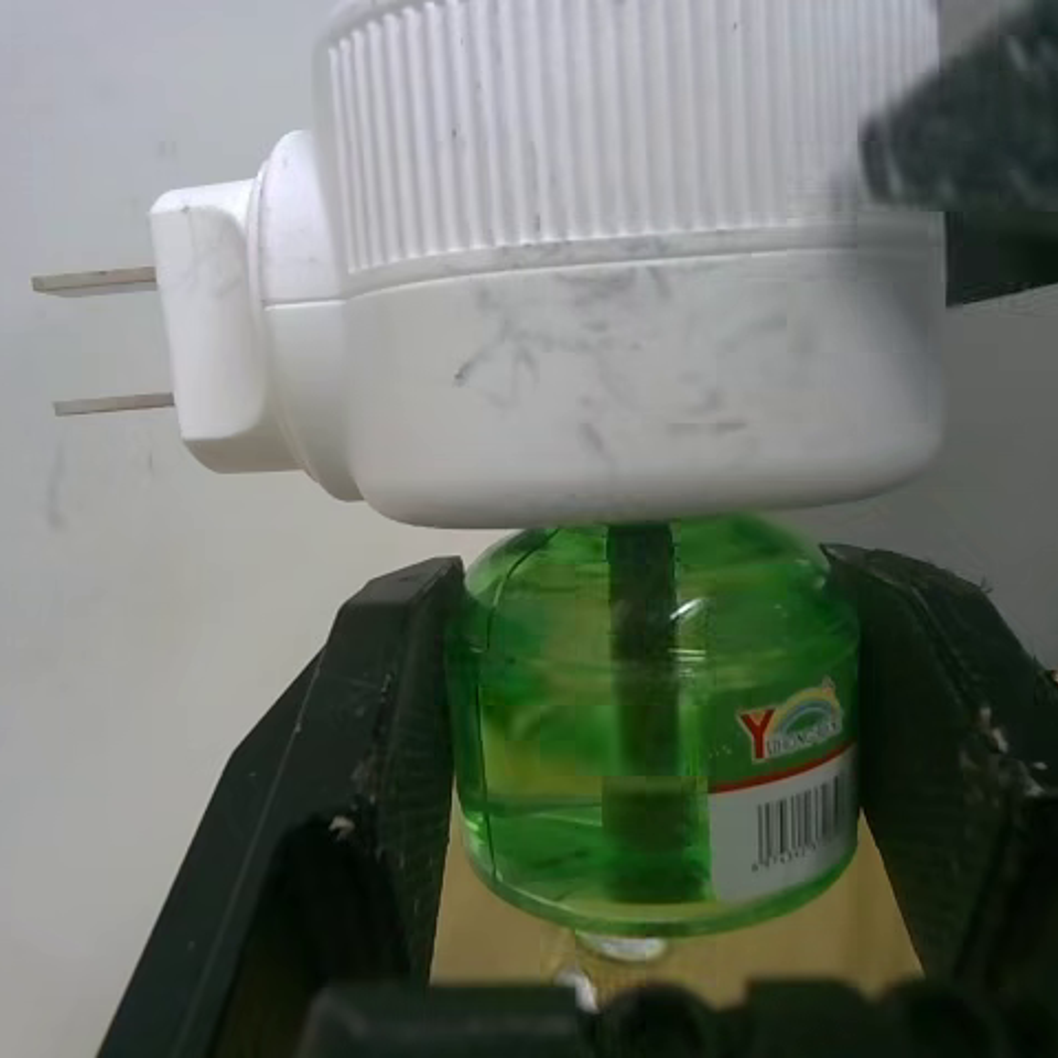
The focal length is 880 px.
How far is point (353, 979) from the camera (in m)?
0.065
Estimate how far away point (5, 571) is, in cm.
24.2
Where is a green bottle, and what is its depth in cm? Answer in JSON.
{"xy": [651, 677], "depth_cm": 7.5}
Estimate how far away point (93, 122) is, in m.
0.243
